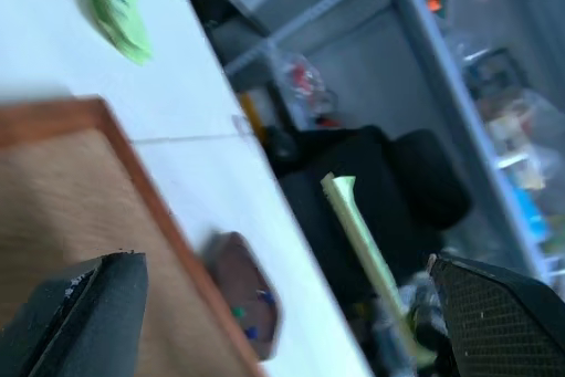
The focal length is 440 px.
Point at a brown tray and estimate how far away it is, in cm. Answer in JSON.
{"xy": [242, 302], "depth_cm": 31.8}
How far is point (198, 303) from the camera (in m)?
0.27
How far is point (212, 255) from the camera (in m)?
0.32
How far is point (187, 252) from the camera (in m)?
0.27
